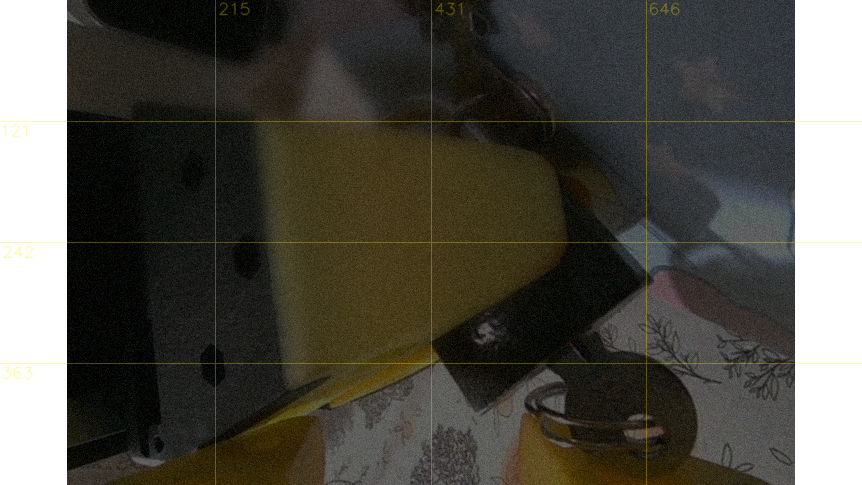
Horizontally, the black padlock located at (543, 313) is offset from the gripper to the right.
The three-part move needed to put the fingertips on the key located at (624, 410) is twenty-six millimetres to the right, twenty-three millimetres up and seventeen millimetres back.
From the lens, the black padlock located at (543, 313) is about seventy millimetres away.
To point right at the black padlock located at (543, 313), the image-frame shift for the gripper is up.
